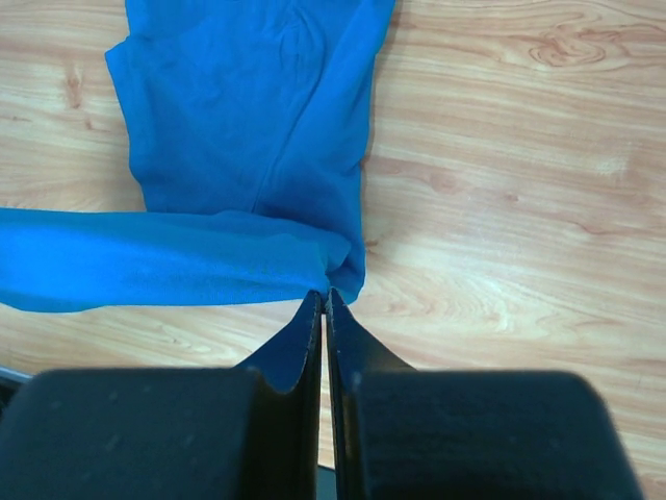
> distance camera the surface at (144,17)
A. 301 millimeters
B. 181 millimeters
A
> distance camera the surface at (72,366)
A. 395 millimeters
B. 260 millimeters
A
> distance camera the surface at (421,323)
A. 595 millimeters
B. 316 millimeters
B
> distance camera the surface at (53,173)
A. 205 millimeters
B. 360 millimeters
B
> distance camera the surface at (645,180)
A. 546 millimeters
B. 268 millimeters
B
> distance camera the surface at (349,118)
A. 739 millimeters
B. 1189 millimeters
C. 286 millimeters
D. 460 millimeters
C
